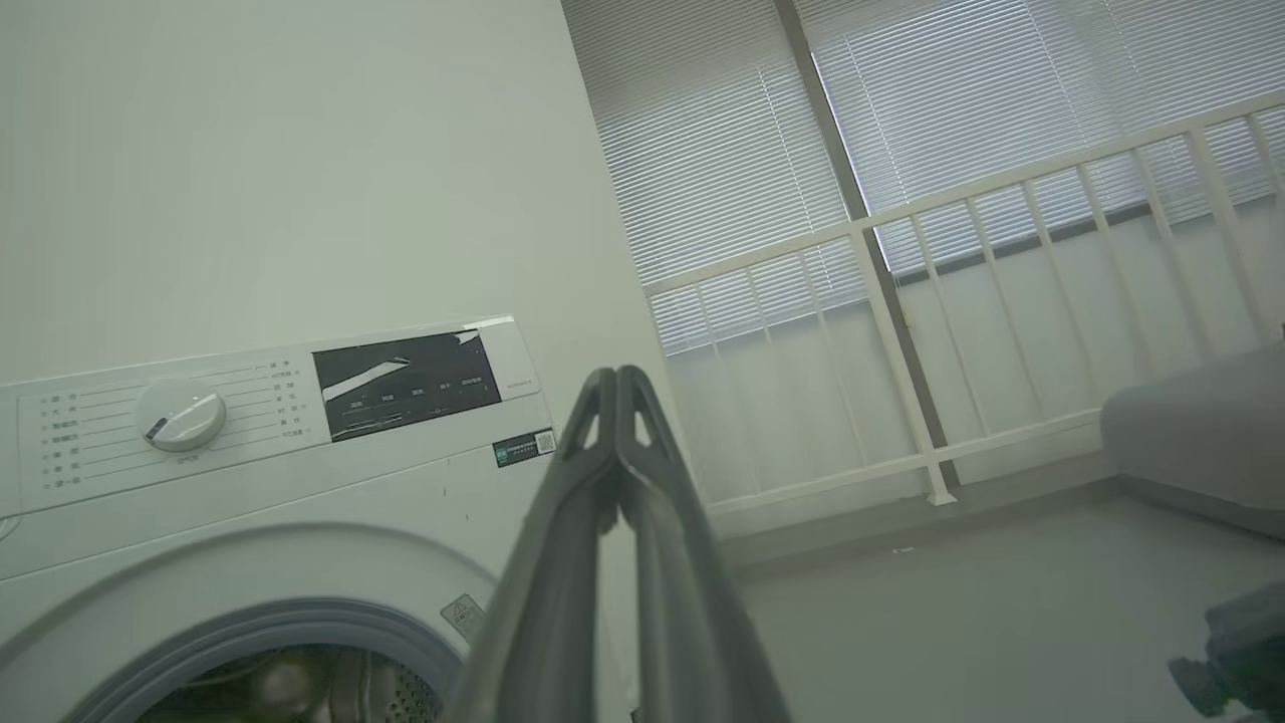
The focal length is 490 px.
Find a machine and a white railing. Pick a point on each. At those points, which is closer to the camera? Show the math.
Machine: pixel (265, 500), depth ≈ 37.8 cm
White railing: pixel (1077, 164), depth ≈ 139.8 cm
Depths: 37.8 < 139.8
Answer: machine
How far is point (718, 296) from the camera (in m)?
1.666
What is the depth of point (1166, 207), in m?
1.346
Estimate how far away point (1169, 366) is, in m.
1.347
